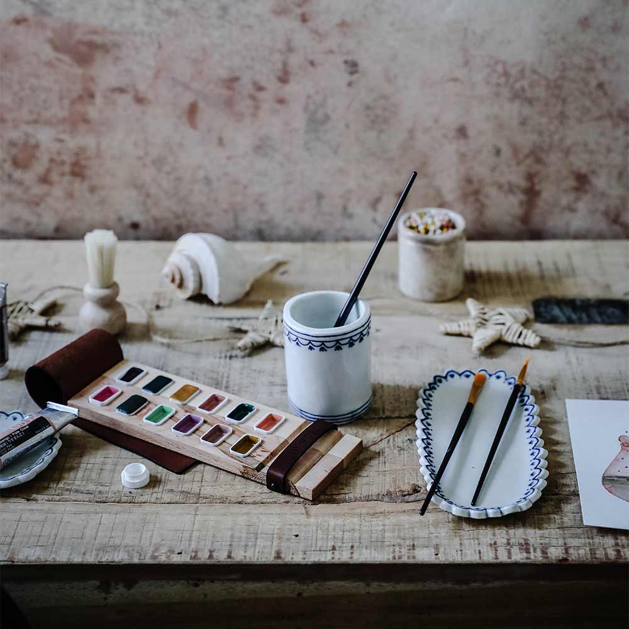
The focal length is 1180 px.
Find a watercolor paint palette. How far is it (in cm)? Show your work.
Location: (214, 428)
Edge pixels: (85, 387), (345, 468)
Apparent span = √((345 - 85)² + (468 - 387)²) = 272 px
Actual span ≈ 23.9 cm
Depth = focal length · actual span / apparent span = 1180 · 23.9 / 272 = 103.7 cm
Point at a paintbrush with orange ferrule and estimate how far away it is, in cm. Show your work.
Location: (501, 430)
Edge pixels: (472, 506), (528, 358)
Apparent span = √((528 - 472)² + (506 - 358)²) = 158 px
Actual span ≈ 13.6 cm
Depth = focal length · actual span / apparent span = 1180 · 13.6 / 158 = 101.6 cm
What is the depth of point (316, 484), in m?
0.969
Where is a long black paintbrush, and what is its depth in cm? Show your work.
Location: (374, 255)
Edge pixels: (338, 326), (414, 172)
Apparent span = √((414 - 338)² + (326 - 172)²) = 172 px
Actual span ≈ 15.0 cm
Depth = focal length · actual span / apparent span = 1180 · 15.0 / 172 = 102.9 cm
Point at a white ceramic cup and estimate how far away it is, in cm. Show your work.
Location: (328, 357)
Edge pixels: (319, 290), (335, 423)
Apparent span = √((335 - 319)² + (423 - 290)²) = 134 px
Actual span ≈ 11.8 cm
Depth = focal length · actual span / apparent span = 1180 · 11.8 / 134 = 103.9 cm
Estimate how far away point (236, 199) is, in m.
1.392
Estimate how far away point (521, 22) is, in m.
1.268
